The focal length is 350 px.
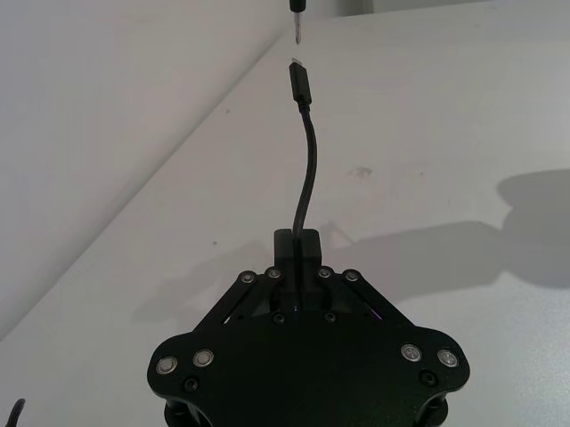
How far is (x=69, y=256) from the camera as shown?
1.508 ft

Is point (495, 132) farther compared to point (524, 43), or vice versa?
point (524, 43)

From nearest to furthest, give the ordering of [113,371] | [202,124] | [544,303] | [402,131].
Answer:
[544,303] < [113,371] < [402,131] < [202,124]

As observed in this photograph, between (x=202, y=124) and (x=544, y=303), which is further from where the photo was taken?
(x=202, y=124)

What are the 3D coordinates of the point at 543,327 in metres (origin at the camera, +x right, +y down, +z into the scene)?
(0.185, 0.080, 0.247)

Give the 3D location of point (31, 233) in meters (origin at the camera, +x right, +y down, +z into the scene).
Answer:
(-0.304, 0.022, 0.417)

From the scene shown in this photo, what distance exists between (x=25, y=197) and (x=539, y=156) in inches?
22.38

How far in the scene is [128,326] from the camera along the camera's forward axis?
0.359 meters

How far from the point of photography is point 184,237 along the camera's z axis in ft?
1.403

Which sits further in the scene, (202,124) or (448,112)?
(202,124)

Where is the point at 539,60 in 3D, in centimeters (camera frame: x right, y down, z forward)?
(34.7, -21.0, 47.2)

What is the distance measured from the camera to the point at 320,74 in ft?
2.072

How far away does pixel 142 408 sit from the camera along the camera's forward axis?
0.966ft

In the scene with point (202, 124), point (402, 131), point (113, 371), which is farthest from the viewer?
point (202, 124)

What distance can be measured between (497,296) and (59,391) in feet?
1.295

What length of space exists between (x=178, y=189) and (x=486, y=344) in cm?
41.1

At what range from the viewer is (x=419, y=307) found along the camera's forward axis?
0.923ft

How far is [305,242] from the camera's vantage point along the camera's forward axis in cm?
16.6

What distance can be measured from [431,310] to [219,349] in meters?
0.220

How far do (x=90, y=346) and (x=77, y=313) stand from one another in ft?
0.172

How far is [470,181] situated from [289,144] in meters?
0.243

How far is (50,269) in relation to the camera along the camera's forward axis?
0.438m

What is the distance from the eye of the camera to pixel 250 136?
551 millimetres
